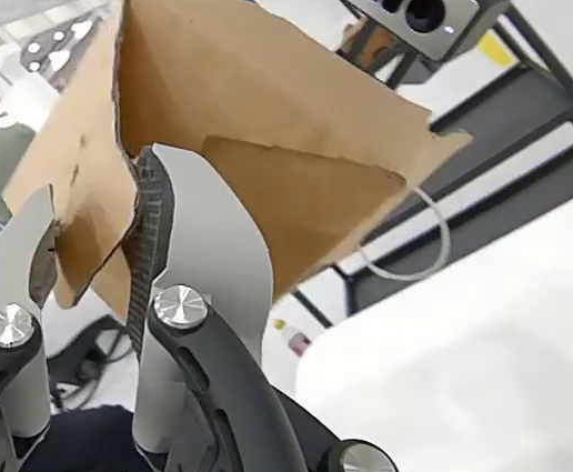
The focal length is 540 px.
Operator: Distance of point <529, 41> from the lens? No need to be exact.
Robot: Maybe 1281 millimetres.
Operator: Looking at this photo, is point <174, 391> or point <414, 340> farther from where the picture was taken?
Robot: Probably point <414, 340>.
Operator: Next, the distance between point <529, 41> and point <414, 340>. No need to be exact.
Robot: My estimate is 965 millimetres.
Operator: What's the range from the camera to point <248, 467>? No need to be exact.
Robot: It's roughly 70 millimetres from the lens.
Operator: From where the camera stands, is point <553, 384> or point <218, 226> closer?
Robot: The nearer one is point <218, 226>.
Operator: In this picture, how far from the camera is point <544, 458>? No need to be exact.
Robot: Close to 403 millimetres.
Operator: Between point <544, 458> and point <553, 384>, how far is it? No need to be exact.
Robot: About 54 millimetres.
